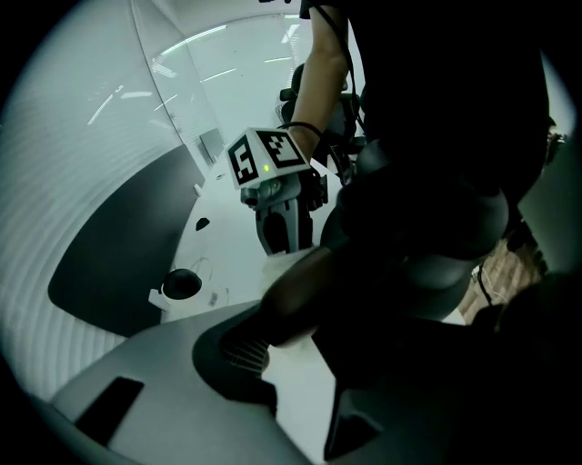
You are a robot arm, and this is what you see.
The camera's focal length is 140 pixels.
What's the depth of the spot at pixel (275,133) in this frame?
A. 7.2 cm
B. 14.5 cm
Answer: B.
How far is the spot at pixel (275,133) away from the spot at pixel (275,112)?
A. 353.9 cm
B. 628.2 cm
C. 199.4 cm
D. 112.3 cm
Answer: C.
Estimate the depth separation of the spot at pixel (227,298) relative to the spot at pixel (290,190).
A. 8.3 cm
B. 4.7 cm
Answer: A.
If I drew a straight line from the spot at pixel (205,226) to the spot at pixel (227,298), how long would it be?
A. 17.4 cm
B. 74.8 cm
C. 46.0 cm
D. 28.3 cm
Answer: D.
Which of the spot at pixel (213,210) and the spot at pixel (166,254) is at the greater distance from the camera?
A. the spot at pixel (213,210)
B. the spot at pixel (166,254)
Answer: A.
